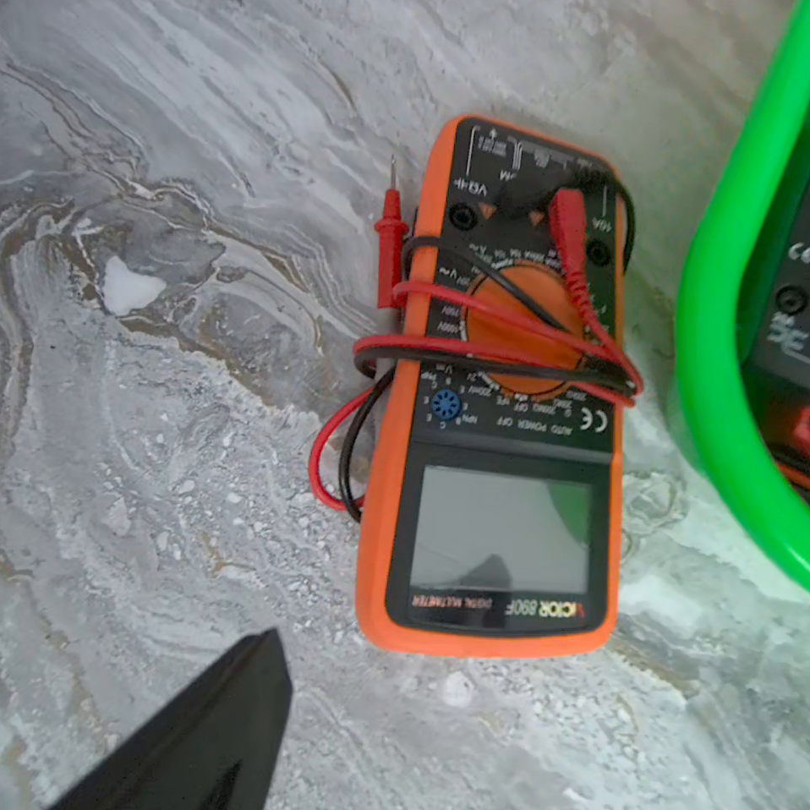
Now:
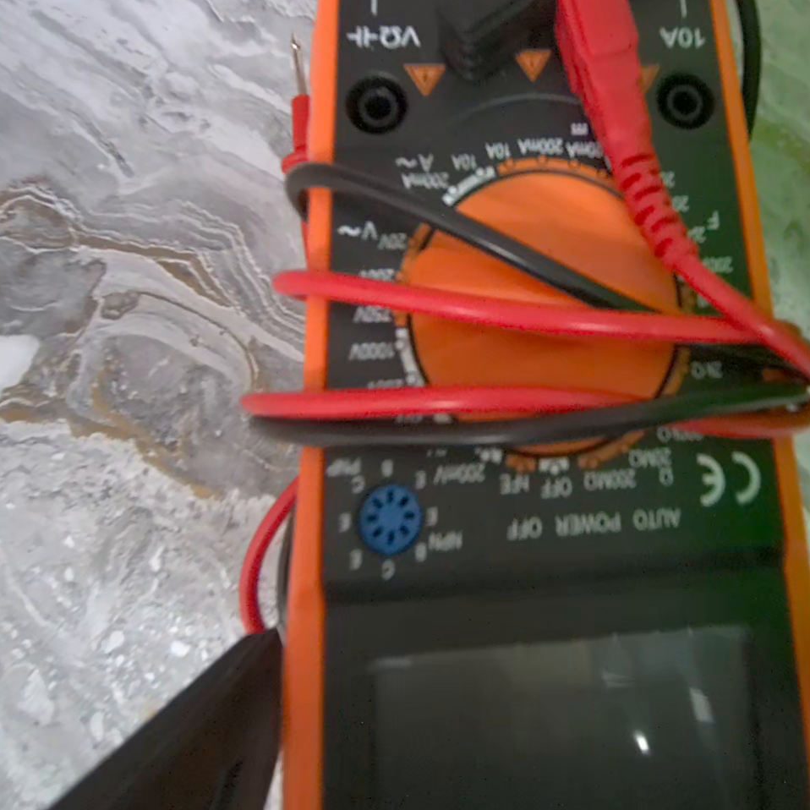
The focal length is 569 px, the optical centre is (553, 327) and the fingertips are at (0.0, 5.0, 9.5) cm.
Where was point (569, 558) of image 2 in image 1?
[521, 439]
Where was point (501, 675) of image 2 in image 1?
[484, 485]
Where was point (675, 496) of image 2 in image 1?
[570, 422]
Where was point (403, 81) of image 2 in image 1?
[477, 209]
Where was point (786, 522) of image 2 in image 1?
[614, 445]
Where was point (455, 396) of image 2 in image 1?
[489, 350]
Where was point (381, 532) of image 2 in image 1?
[440, 409]
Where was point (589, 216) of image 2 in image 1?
[553, 293]
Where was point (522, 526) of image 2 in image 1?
[503, 420]
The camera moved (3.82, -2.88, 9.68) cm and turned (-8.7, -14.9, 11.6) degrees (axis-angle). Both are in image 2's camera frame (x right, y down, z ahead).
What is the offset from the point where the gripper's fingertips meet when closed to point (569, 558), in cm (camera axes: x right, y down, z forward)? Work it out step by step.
Match in image 1: (521, 439)
Lens distortion: small
Without the rotation = (521, 439) rotated by (8.7, 14.9, -11.6) degrees = (684, 342)
Parallax in y = 342 − 558 = -216 px
Pixels from centre = 342 − 327 = 15 px
Depth = (focal length × move down − pixels from centre × move ahead) ÷ parallax = (569 × (-2.88) − 15 × 9.68) ÷ (-216) = (-1638.72 − 145.2) ÷ (-216) = -1783.92 ÷ (-216) = 8.3 cm
Right of the camera ≈ 0.2 cm
Down from the camera ≈ 3.1 cm
From the fingertips = (right, down, depth) − fingertips = (0.2, 3.1, 8.3) − (0.0, 5.0, 9.5) = (0.2, -1.9, -1.2) cm
Between the fingers? no
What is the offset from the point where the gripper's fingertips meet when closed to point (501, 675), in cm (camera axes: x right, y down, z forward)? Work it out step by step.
Match in image 1: (484, 485)
Lens distortion: small
Without the rotation = (484, 485) rotated by (8.7, 14.9, -11.6) degrees = (656, 392)
Parallax in y = 392 − 675 = -283 px
Pixels from centre = 392 − 327 = 65 px
Depth = (focal length × move down − pixels from centre × move ahead) ÷ parallax = (569 × (-2.88) − 65 × 9.68) ÷ (-283) = (-1638.72 − 629.2) ÷ (-283) = -2267.92 ÷ (-283) = 8.0 cm
Right of the camera ≈ -0.7 cm
Down from the camera ≈ 4.6 cm
From the fingertips = (right, down, depth) − fingertips = (-0.7, 4.6, 8.0) − (0.0, 5.0, 9.5) = (-0.7, -0.4, -1.5) cm
Between the fingers? maybe
